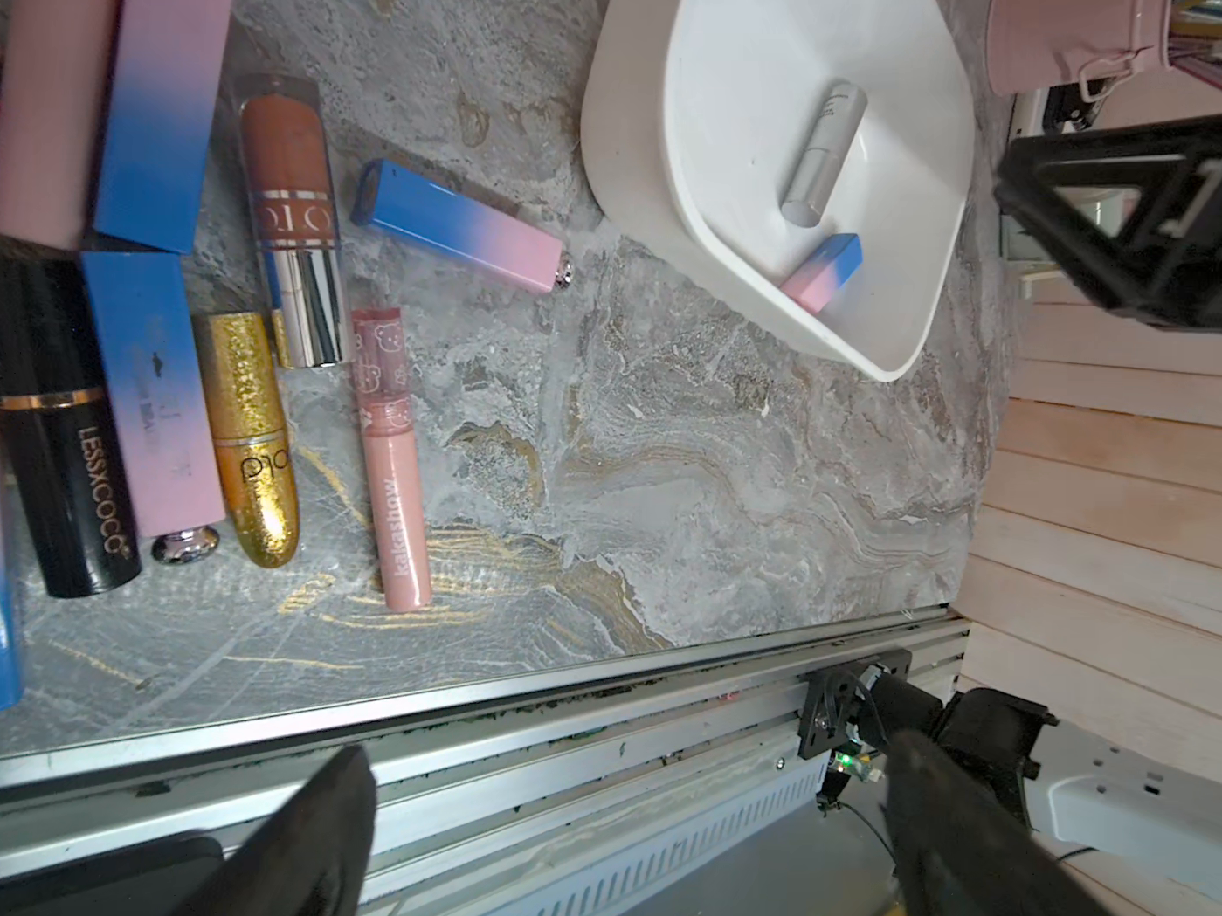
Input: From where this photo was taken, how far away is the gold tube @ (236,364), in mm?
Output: 165
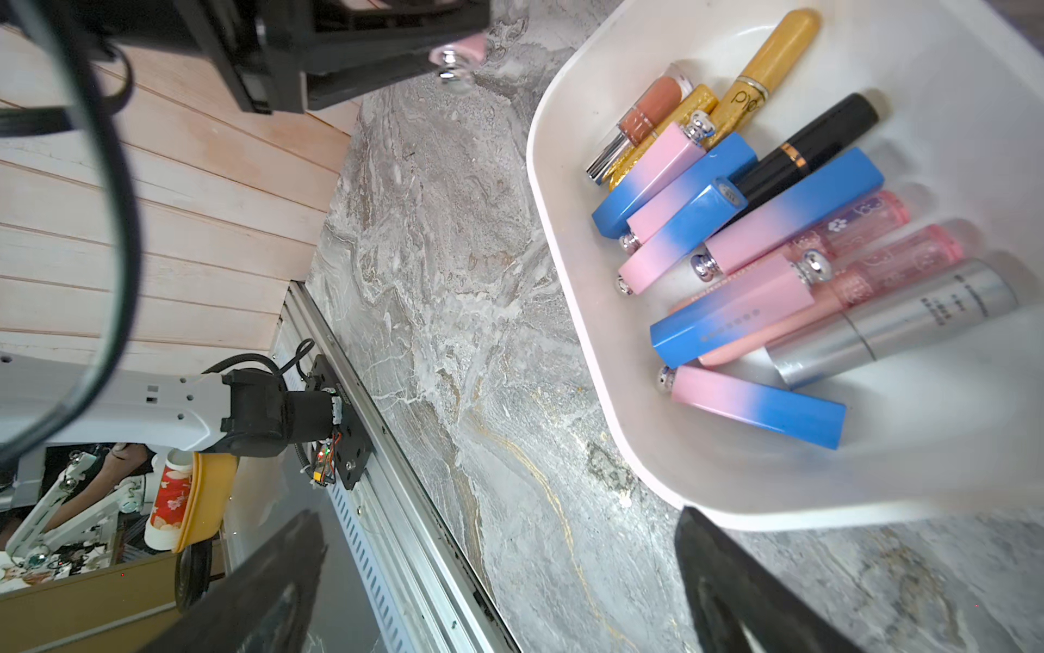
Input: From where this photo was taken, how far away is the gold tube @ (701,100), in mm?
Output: 213
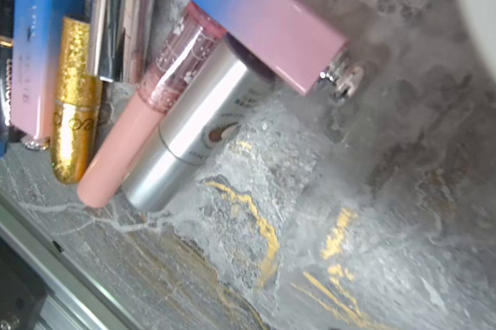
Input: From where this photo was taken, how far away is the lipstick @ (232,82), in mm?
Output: 116
